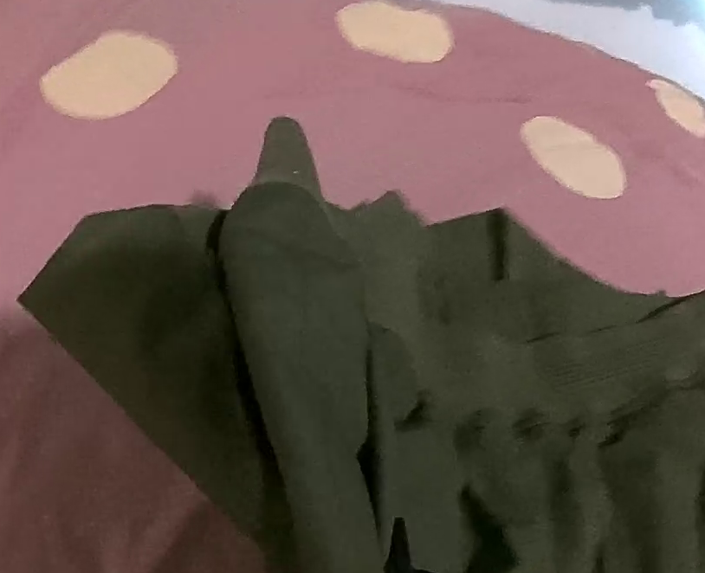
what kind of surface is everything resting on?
it's on a pink cloth with big cream spots, maybe a bedsheet.
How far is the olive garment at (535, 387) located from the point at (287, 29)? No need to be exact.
Roughly 350 millimeters
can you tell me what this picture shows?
a dark olive green piece of fabric, probably a garment, lies crumpled on a pink cloth with cream spots, with a gripper finger reaching in over it.
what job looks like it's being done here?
it looks like some fabric is being handled, maybe to fold or straighten it.
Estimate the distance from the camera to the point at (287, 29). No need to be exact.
Roughly 421 millimeters
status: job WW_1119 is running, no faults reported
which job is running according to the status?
the running job is WW_1119.
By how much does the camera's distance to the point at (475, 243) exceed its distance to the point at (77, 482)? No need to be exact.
Roughly 131 millimeters
